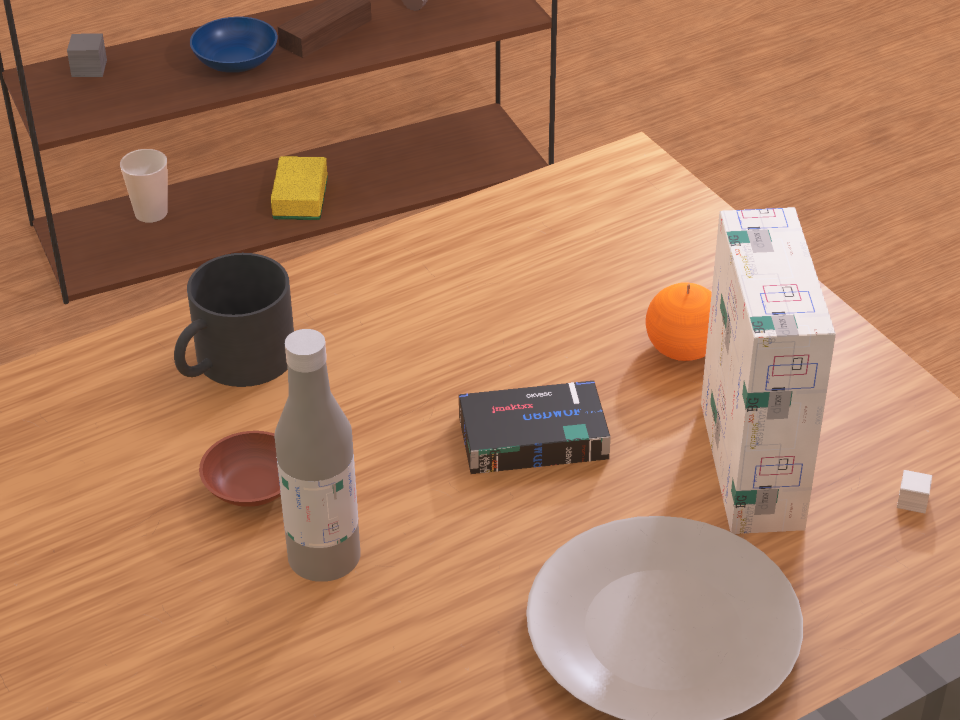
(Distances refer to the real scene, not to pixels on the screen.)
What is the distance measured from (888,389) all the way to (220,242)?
4.537ft

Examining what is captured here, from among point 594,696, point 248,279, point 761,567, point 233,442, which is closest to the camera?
point 594,696

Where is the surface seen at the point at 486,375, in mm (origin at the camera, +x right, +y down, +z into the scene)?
(6, 14, 1711)

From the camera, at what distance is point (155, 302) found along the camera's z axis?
107.92 inches

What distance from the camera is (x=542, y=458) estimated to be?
1.614m

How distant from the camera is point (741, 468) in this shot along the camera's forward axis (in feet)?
4.949

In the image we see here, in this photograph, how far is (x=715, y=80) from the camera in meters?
3.175

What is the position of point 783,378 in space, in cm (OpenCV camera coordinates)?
(23.4, 1.4, 144.7)

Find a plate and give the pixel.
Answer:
[664, 620]

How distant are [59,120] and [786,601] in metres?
1.488

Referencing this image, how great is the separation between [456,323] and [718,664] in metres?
0.463

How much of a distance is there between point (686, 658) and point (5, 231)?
5.658 ft

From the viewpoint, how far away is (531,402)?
1.641 metres

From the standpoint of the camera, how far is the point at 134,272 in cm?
277.7

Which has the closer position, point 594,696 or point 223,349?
point 594,696

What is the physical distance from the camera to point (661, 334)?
1690 millimetres

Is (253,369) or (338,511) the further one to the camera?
(253,369)

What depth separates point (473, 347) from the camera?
174.0 cm

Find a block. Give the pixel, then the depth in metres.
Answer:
(914, 491), 1.563 metres
